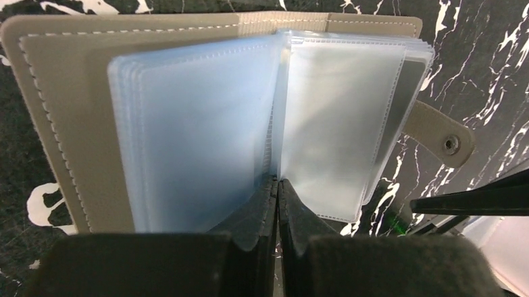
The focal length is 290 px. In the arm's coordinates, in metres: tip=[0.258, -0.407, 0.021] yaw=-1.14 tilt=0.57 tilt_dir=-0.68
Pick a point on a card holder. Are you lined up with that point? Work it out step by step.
Card holder: at (60, 119)
Going straight down, the gripper lands at: (271, 176)
Gap right in the image ≈ -0.073 m
Gap up in the image ≈ 0.058 m
Image right, in the arm's axes = (cos(yaw), sin(yaw)) = (cos(-1.14), sin(-1.14)) = (0.418, -0.909)
Image up, in the arm's axes = (-sin(yaw), cos(yaw)) = (0.909, 0.418)
Move = gap right * image right + gap up * image up = -0.073 * (0.418, -0.909) + 0.058 * (0.909, 0.418) = (0.022, 0.091) m
Target = tip + move = (0.258, -0.407) + (0.022, 0.091) = (0.280, -0.316) m
Distance to move = sqrt(0.022^2 + 0.091^2) = 0.094 m
Lined up (within 0.02 m)? 0.094 >= 0.02, so no
